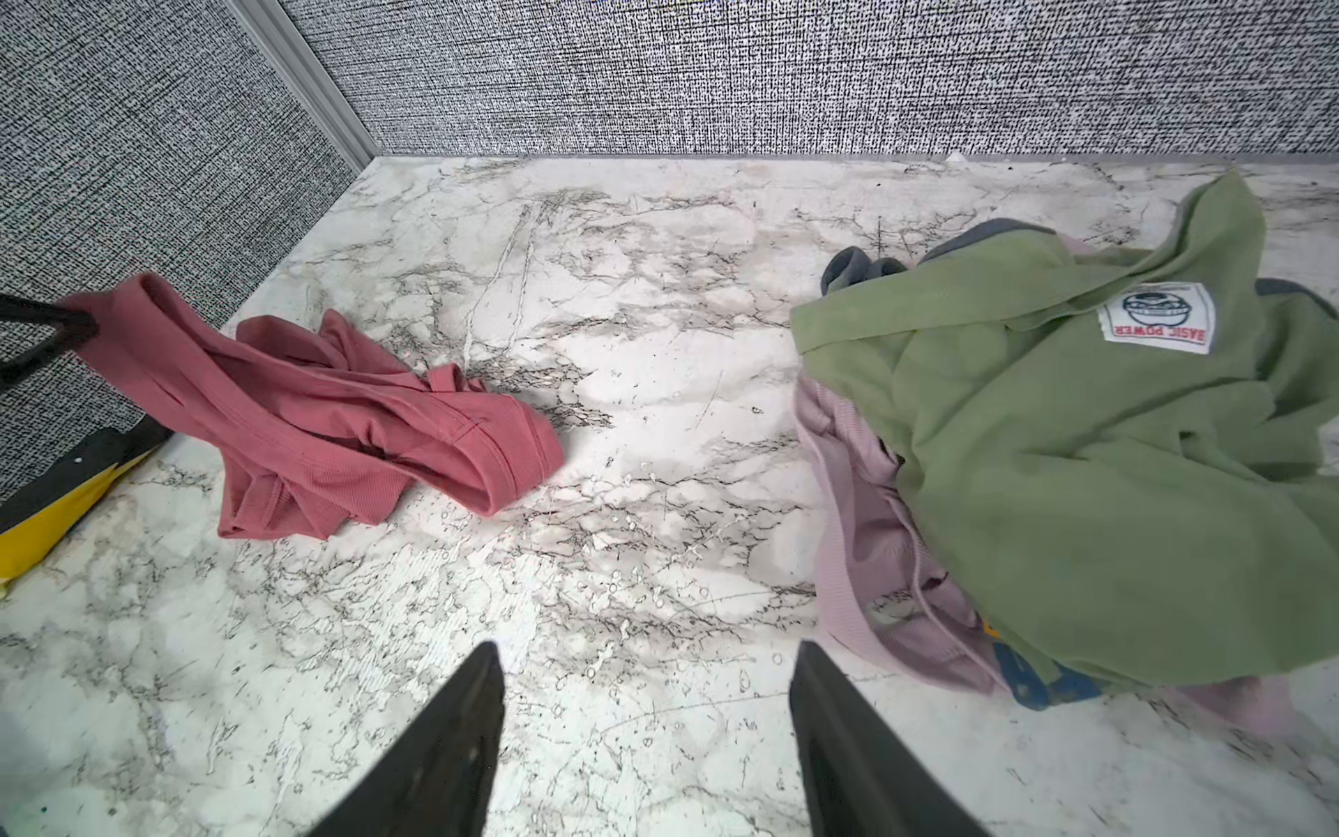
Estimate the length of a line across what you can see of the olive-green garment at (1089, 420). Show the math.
Physical size ≈ 20.3 cm
Edges: (1040, 231), (1159, 683)
Size in pixels = √((1159 - 1040)² + (683 - 231)²) = 467 px
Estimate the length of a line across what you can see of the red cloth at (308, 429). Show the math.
Physical size ≈ 29.5 cm
Edges: (121, 391), (545, 478)
Size in pixels = √((545 - 121)² + (478 - 391)²) = 433 px
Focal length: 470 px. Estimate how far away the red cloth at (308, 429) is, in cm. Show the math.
Depth = focal length · physical size / size in pixels = 470 · 29.5 / 433 = 32.0 cm
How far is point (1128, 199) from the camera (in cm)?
36.3
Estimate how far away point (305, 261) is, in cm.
60.4
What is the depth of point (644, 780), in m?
0.253
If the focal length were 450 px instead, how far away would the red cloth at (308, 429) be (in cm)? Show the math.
Depth = focal length · physical size / size in pixels = 450 · 29.5 / 433 = 30.7 cm
